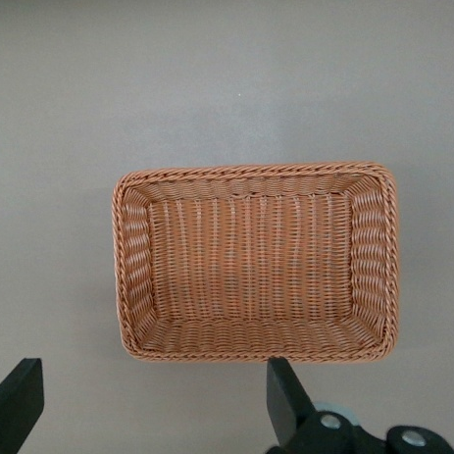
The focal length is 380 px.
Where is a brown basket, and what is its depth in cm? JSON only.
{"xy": [247, 263], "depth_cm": 51.8}
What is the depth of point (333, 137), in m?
0.500
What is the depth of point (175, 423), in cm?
54.8
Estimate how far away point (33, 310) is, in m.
0.560
